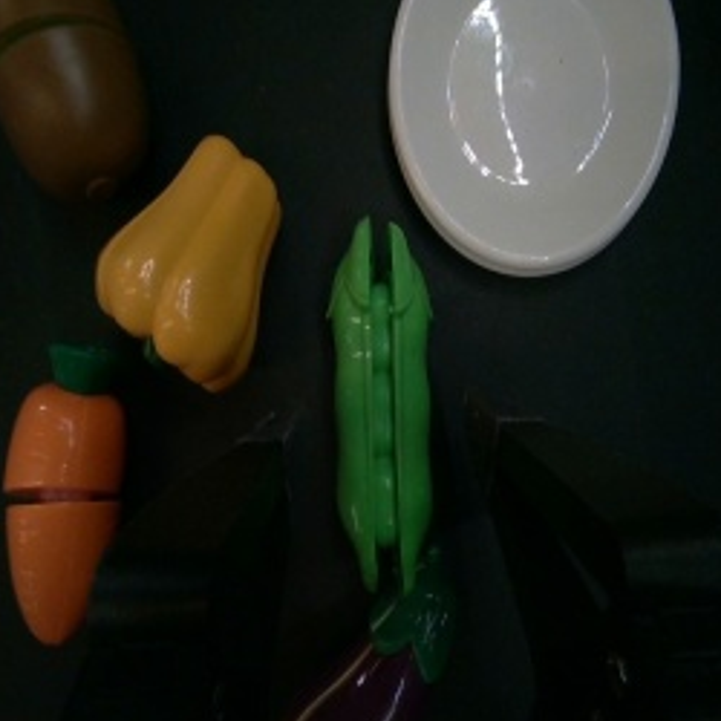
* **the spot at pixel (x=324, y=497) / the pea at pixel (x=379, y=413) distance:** 4.1 centimeters
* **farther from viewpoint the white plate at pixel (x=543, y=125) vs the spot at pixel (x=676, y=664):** The white plate at pixel (x=543, y=125)
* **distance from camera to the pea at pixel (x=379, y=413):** 15.6 centimeters
